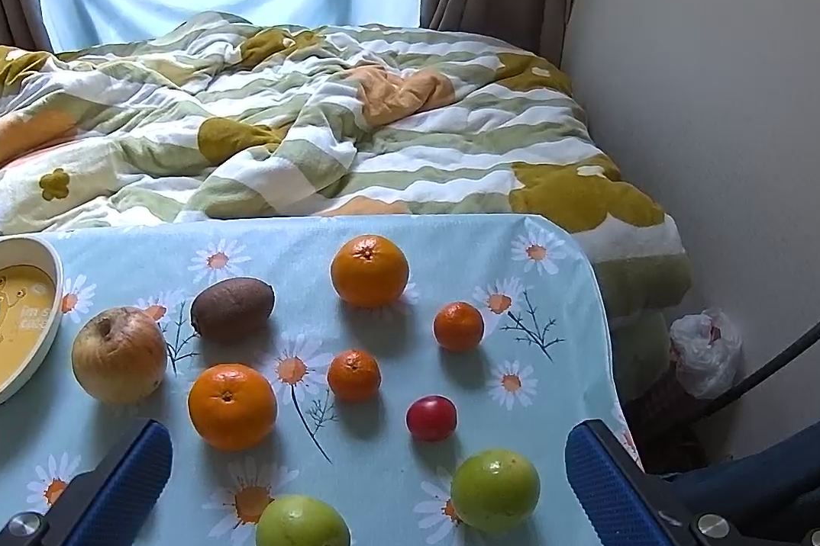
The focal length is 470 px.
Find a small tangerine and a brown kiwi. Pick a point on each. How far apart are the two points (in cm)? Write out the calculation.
Small tangerine: pixel (458, 326), depth ≈ 33.3 cm
Brown kiwi: pixel (233, 309), depth ≈ 33.5 cm
Difference across the image ≈ 16.4 cm
Depth difference = 33.5 - 33.3 = 0.2 cm
Distance = √(difference across the image² + depth difference²) = √(16.4² + 0.2²) = 16.4 cm
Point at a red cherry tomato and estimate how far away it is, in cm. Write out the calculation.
Location: (431, 418)
Opposite edges: (406, 418), (457, 418)
Apparent size = 457 - 406 = 51 px
Actual size ≈ 3.4 cm
Distance = focal length × actual size / apparent size = 470 × 3.4 / 51 = 31.3 cm
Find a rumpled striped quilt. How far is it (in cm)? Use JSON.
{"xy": [243, 130], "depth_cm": 77.6}
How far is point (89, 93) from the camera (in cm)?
82.7
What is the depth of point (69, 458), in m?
0.287
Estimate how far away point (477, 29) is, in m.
1.271
